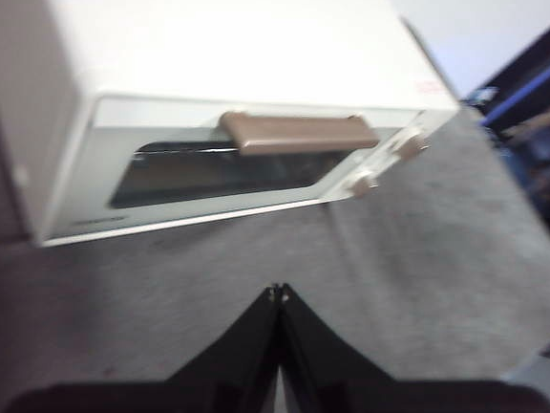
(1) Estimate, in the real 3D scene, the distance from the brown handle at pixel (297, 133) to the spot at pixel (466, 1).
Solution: It comes to 1.045 metres.
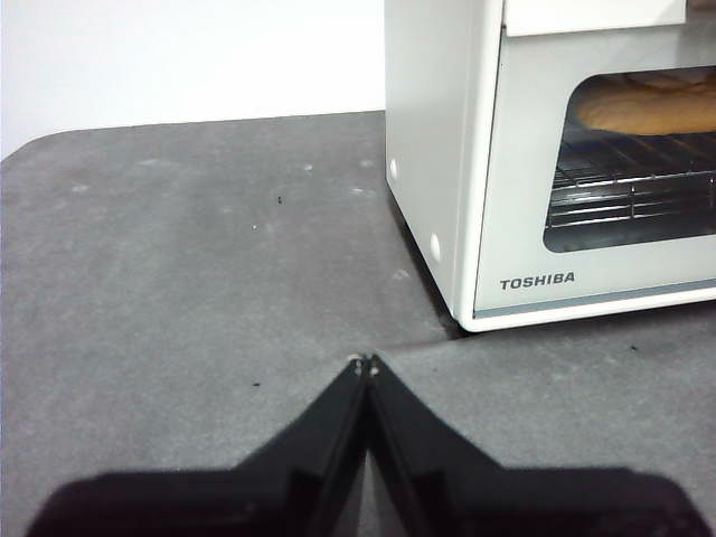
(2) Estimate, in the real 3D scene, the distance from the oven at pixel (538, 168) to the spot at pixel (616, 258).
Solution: It comes to 0.077 metres.
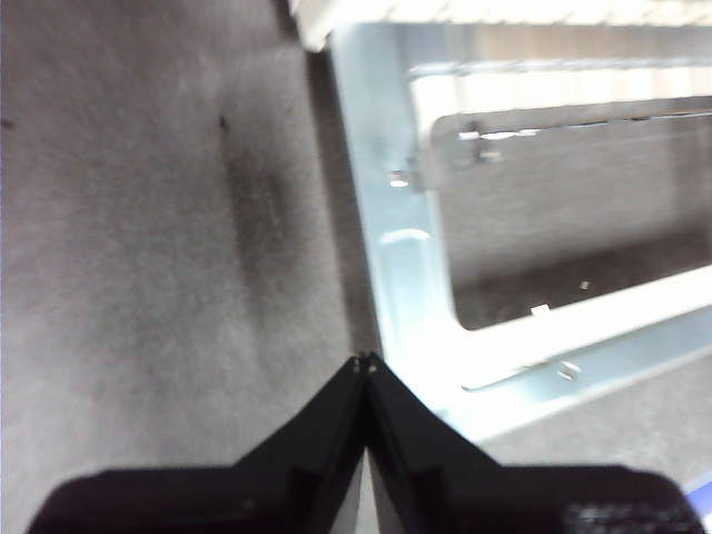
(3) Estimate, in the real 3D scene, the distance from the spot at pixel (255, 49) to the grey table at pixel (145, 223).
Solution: It comes to 0.082 metres.
